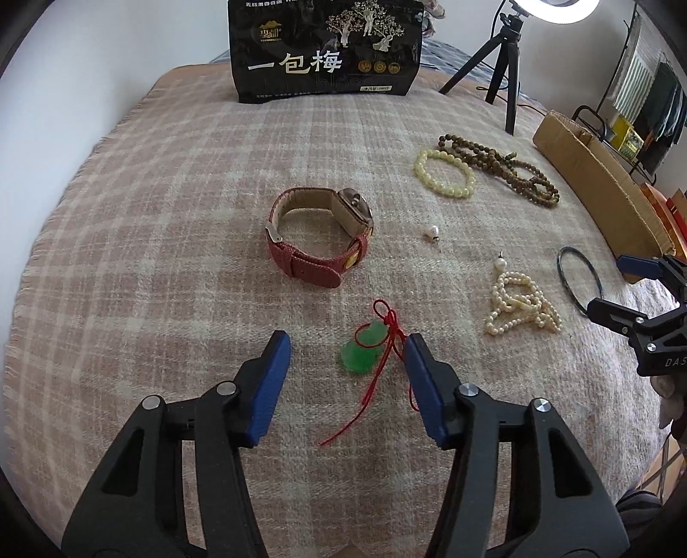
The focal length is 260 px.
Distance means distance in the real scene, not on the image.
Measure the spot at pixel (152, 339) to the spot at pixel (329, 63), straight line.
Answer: Best guess: 12.9in.
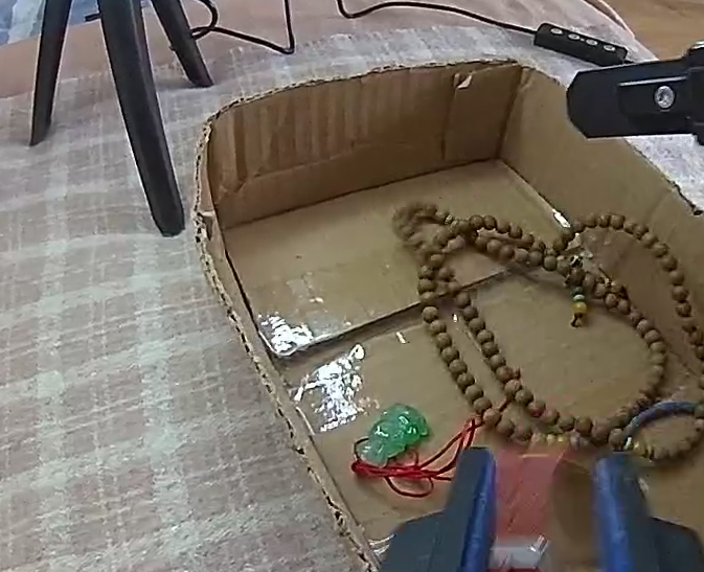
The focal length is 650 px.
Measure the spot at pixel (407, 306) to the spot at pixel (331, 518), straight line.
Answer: Best guess: 3.7in.
